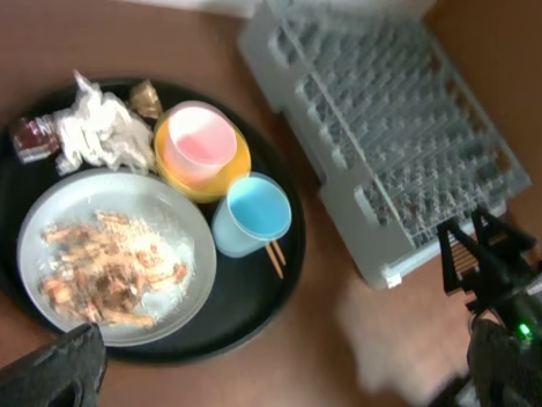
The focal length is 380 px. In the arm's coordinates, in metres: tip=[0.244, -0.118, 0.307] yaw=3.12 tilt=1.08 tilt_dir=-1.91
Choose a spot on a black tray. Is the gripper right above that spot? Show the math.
Black tray: pixel (249, 295)
Going straight down, the gripper lands at: (109, 403)
Error right in the image ≈ 0.130 m
Error up in the image ≈ 0.122 m
Image right, in the arm's axes = (cos(yaw), sin(yaw)) = (cos(3.12), sin(3.12)) = (-1.000, 0.022)
Image up, in the arm's axes = (-sin(yaw), cos(yaw)) = (-0.022, -1.000)
Move = error right × image right + error up × image up = 0.130 × (-1.000, 0.022) + 0.122 × (-0.022, -1.000) = (-0.133, -0.119) m
Target = tip + move = (0.244, -0.118) + (-0.133, -0.119) = (0.111, -0.237) m
Distance to move = √((-0.133)² + (-0.119)²) = 0.178 m
Lined up (within 0.02 m)? 0.178 ≥ 0.02, so no
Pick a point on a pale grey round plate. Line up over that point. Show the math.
Pale grey round plate: pixel (99, 190)
Going straight down, the gripper lands at: (109, 403)
Error right in the image ≈ -0.058 m
Error up in the image ≈ 0.206 m
Image right, in the arm's axes = (cos(yaw), sin(yaw)) = (cos(3.12), sin(3.12)) = (-1.000, 0.022)
Image up, in the arm's axes = (-sin(yaw), cos(yaw)) = (-0.022, -1.000)
Move = error right × image right + error up × image up = -0.058 × (-1.000, 0.022) + 0.206 × (-0.022, -1.000) = (0.053, -0.207) m
Target = tip + move = (0.244, -0.118) + (0.053, -0.207) = (0.297, -0.325) m
Distance to move = √(0.053² + (-0.207)²) = 0.214 m
Lined up before the move (within 0.02 m)? 0.214 ≥ 0.02, so no
